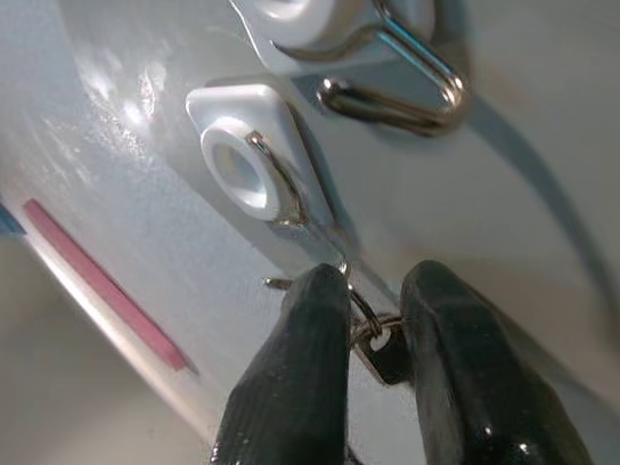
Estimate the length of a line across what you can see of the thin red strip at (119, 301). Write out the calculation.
Physical size: about 28.0 cm
Opposite edges: (26, 204), (183, 368)
Size in the image = sqrt((183 - 26)^2 + (368 - 204)^2) = 227 px
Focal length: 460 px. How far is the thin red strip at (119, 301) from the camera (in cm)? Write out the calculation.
Depth = focal length * physical size / size in the image = 460 * 28.0 / 227 = 56.7 cm
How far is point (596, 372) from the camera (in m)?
0.092
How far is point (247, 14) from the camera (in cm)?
8.0
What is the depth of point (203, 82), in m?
0.129
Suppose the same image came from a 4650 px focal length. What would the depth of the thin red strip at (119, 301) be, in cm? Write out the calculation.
Depth = focal length * physical size / size in the image = 4650 * 28.0 / 227 = 573.6 cm
